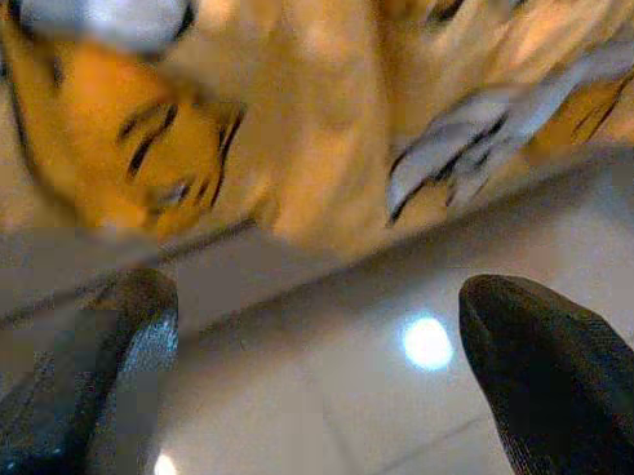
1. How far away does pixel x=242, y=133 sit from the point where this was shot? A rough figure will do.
34 centimeters.
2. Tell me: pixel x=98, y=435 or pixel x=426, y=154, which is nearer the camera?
Pixel x=98, y=435.
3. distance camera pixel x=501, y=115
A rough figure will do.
47 centimeters.
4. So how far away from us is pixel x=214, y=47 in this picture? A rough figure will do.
28 centimeters.
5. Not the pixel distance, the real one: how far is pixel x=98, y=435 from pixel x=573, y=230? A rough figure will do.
93 centimeters.
